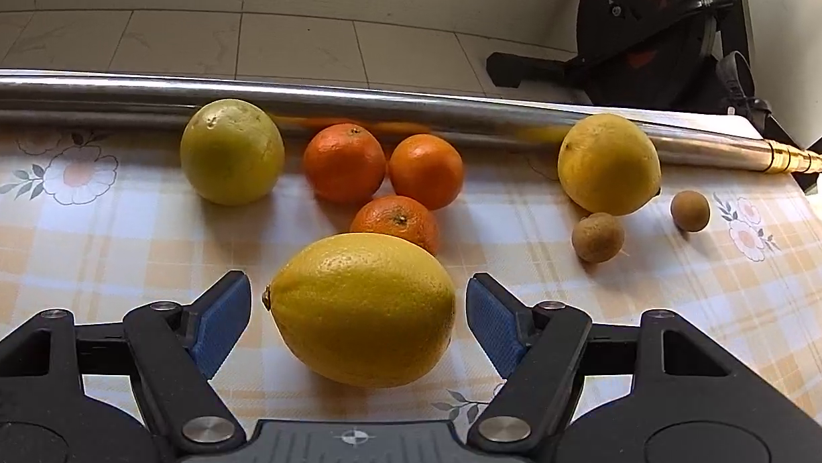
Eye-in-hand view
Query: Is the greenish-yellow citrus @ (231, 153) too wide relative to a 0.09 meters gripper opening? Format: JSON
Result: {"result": false}
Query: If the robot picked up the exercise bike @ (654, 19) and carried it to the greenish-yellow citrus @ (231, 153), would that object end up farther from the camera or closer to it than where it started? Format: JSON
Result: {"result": "closer"}
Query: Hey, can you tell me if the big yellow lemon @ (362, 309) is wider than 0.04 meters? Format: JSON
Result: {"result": true}
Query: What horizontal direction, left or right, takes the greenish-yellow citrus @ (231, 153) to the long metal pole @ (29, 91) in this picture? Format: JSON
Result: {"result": "left"}
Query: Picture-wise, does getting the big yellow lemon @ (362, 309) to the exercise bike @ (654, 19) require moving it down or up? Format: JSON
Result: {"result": "up"}
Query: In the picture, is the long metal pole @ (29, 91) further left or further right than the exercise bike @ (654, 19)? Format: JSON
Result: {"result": "left"}
